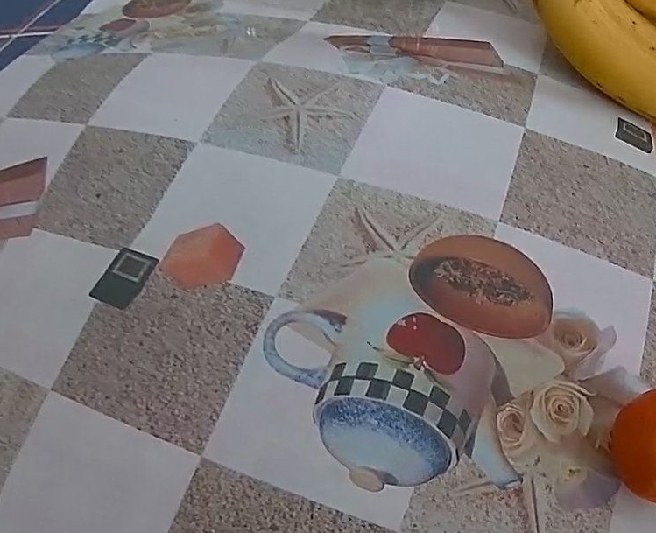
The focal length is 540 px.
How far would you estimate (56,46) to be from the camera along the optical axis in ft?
0.995

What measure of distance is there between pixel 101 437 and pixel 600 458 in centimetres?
16.6

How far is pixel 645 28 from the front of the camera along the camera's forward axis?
0.246 metres

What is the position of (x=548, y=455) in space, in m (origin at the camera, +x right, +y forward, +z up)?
(0.070, 0.151, -0.057)

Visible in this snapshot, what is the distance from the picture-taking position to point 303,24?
11.48 inches

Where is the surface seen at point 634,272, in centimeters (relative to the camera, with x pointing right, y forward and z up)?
(11.8, 18.7, 0.4)

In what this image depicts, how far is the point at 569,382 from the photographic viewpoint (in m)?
0.165

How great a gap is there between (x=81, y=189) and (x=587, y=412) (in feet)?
0.734

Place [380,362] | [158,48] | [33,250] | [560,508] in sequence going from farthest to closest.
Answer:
[158,48] > [33,250] > [380,362] > [560,508]

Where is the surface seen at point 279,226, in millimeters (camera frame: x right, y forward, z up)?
(-18, 205, 16)

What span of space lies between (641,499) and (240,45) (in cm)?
28.0

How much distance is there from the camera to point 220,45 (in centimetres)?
27.8

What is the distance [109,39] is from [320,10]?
5.03 inches

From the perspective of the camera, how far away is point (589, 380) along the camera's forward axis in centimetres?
16.5

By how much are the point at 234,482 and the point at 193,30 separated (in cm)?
25.8

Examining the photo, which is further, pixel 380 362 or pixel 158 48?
pixel 158 48

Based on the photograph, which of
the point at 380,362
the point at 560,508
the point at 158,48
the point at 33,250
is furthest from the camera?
the point at 158,48

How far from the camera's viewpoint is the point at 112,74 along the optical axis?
0.270m

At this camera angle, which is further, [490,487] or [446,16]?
[446,16]

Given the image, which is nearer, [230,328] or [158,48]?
[230,328]

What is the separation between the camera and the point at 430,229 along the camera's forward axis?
0.200m

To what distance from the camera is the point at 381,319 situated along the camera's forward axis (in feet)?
0.591

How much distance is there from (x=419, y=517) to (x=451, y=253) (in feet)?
0.313
